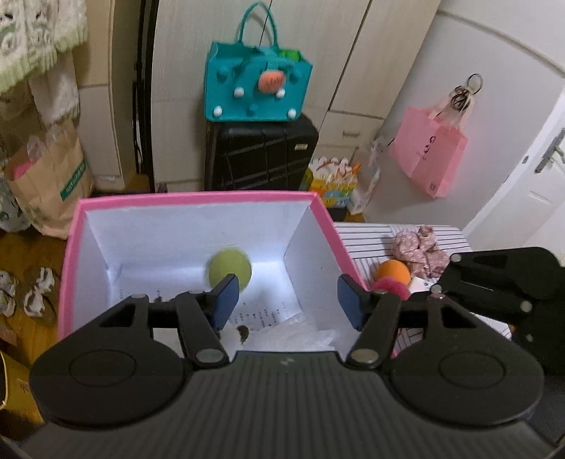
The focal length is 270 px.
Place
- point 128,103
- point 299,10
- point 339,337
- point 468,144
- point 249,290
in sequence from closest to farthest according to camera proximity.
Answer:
point 339,337, point 249,290, point 299,10, point 468,144, point 128,103

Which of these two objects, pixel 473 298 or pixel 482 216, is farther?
pixel 482 216

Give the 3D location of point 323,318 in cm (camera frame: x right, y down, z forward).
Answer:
(3.4, 8.9, 22.1)

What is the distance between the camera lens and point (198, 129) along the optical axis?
2.870ft

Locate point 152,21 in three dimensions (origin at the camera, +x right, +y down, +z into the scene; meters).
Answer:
(-0.281, -0.416, 0.386)

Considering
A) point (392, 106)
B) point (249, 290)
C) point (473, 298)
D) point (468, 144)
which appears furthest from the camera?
point (392, 106)

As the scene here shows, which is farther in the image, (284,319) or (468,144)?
(468,144)

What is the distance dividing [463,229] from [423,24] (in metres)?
0.848

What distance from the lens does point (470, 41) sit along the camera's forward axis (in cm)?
64.1

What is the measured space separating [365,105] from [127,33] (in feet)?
3.335

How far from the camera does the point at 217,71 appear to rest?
0.568 m

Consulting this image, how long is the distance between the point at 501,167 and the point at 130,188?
4.952 feet

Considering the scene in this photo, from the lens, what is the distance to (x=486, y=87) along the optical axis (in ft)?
2.076

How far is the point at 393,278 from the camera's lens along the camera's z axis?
0.280 m

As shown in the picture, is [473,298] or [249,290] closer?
[473,298]

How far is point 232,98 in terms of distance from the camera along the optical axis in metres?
0.651

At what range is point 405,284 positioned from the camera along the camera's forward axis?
0.303m

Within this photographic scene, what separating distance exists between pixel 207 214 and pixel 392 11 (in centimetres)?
102.1

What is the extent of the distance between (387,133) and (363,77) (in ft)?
1.063

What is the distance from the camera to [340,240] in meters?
0.202

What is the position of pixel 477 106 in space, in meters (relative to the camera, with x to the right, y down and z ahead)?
(0.683, -0.395, 0.685)

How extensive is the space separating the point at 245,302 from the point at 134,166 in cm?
116.1

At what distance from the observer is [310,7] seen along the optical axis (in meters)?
0.639
